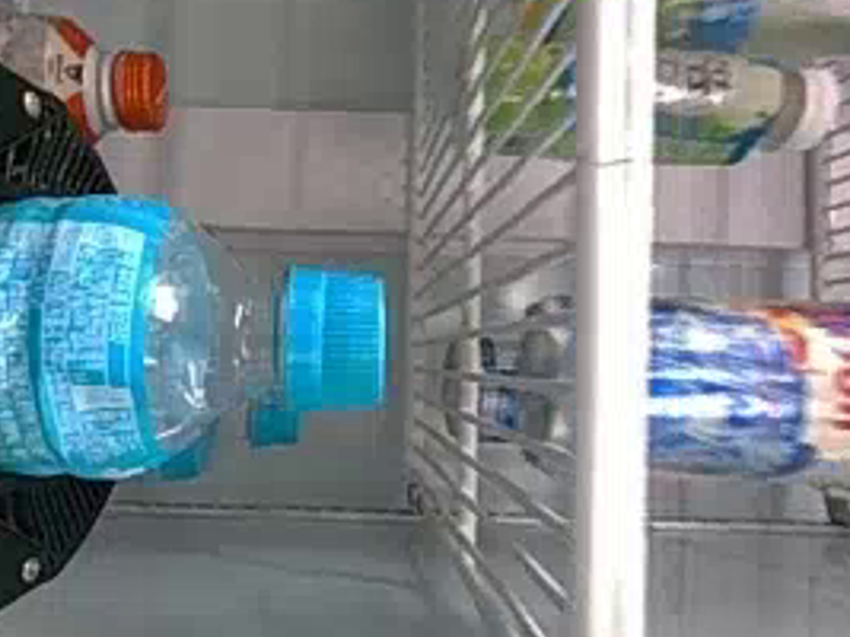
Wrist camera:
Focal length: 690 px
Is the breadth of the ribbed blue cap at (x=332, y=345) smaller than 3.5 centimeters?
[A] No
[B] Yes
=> B
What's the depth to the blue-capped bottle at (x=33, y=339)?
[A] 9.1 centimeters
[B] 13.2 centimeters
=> B
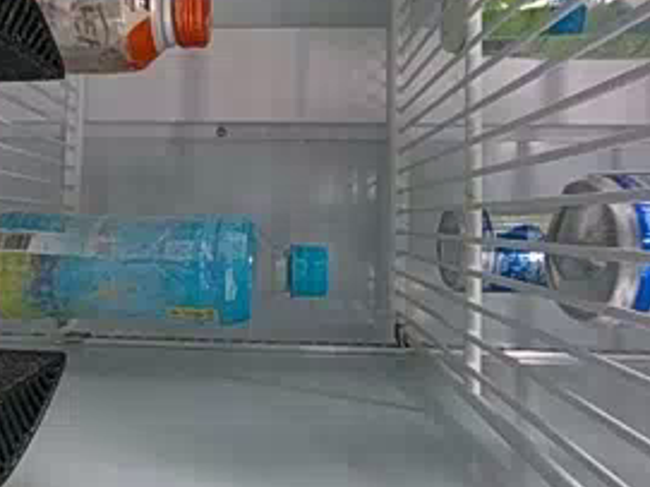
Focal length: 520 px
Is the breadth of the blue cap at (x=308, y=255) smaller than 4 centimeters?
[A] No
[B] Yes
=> B
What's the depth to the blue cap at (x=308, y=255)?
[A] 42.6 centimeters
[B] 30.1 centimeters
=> B
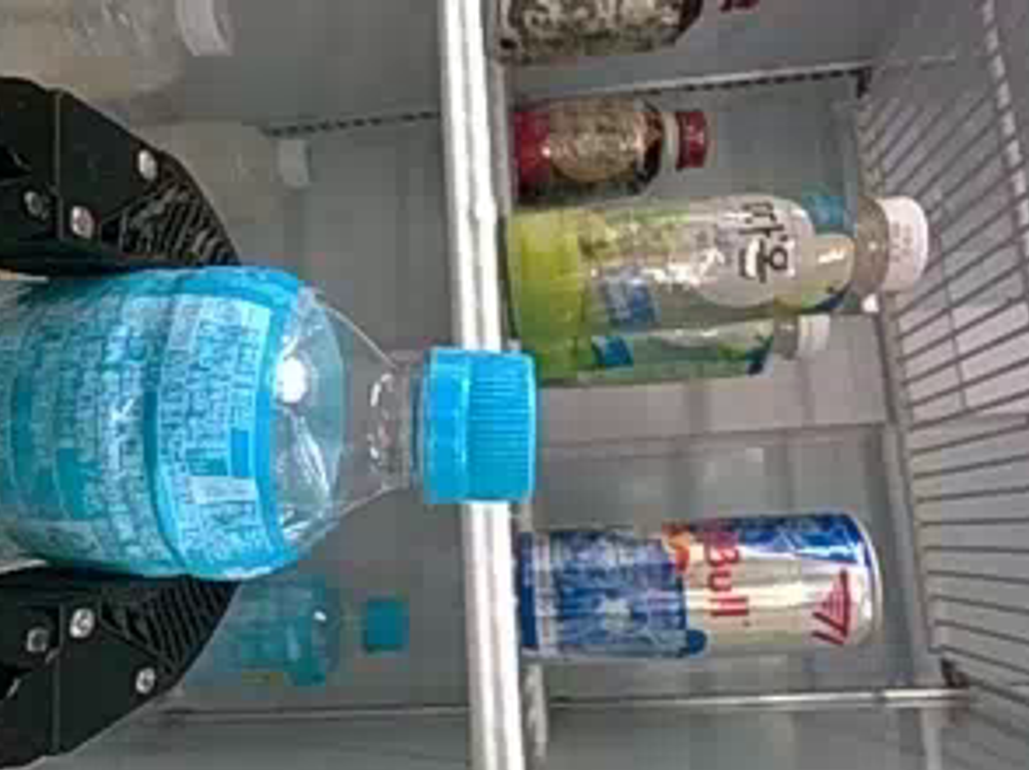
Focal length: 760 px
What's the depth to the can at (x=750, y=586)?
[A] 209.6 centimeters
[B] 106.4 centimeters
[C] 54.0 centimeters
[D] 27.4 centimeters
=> D
